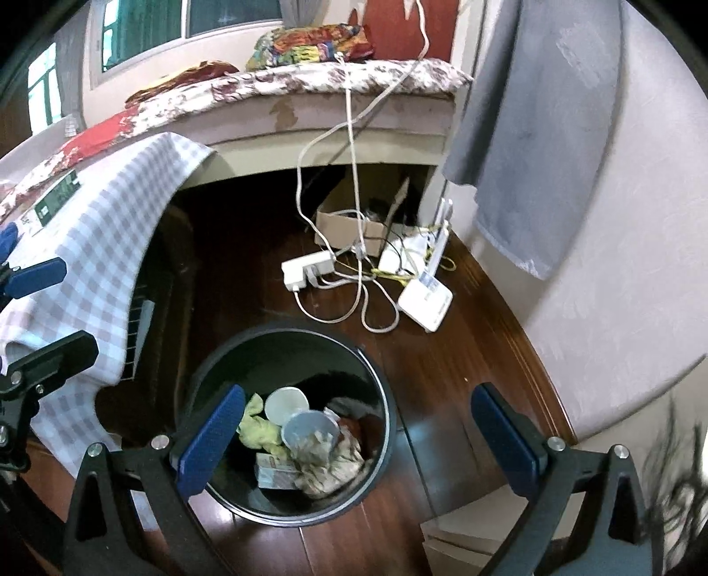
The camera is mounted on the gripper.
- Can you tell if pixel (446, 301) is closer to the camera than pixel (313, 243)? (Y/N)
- Y
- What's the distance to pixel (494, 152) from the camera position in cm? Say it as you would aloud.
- thirty-two centimetres
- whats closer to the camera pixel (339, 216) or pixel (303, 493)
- pixel (303, 493)
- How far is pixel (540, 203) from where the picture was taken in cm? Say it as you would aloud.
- twenty-seven centimetres
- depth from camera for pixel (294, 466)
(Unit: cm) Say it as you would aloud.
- thirty-five centimetres
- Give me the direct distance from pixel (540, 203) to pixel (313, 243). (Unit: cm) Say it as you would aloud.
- sixty-four centimetres
